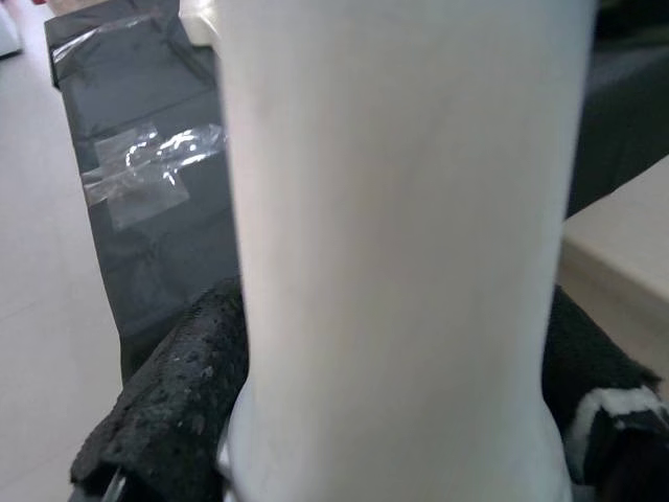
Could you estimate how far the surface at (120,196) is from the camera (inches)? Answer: 11 in
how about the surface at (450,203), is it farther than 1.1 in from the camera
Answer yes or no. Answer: yes
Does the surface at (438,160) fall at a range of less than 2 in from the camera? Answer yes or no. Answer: no
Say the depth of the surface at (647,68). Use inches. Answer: 12 in
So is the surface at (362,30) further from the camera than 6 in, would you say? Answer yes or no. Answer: no
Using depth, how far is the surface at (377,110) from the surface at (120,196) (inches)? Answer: 10 in
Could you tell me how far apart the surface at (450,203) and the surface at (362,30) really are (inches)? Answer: 1 in
